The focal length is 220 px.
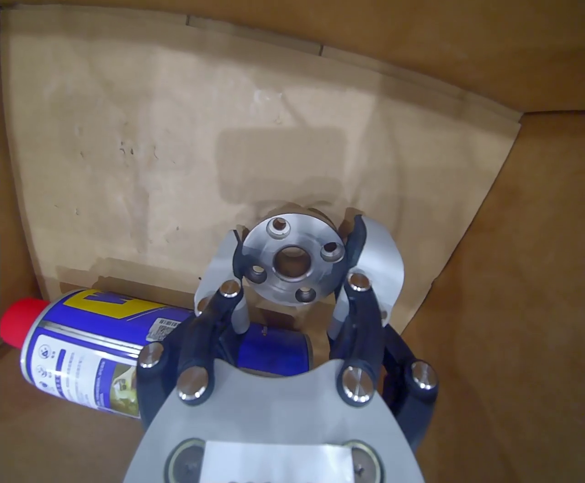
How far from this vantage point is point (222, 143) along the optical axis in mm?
114

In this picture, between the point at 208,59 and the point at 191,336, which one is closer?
the point at 191,336

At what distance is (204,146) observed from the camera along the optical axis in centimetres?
11.5

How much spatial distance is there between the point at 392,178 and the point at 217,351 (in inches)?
4.55

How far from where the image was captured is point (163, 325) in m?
0.120

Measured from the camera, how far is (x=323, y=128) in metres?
0.109

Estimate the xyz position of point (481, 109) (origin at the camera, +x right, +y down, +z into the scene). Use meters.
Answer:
(0.099, -0.063, 0.099)

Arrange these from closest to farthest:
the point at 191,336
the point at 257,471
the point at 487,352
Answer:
the point at 257,471 → the point at 191,336 → the point at 487,352

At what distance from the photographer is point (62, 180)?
126 mm

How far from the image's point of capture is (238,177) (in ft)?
0.397

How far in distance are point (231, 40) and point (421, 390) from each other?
0.156 meters

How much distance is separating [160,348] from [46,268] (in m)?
0.159

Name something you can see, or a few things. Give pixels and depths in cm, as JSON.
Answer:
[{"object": "round metal flange", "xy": [292, 262], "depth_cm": 11.4}]

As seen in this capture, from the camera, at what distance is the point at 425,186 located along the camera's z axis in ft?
0.381

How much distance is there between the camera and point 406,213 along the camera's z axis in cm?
12.2

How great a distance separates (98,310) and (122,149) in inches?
3.66

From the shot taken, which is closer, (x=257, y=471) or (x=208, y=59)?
(x=257, y=471)

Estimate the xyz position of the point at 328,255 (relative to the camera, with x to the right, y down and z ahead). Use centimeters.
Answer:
(2.0, 1.0, 10.4)
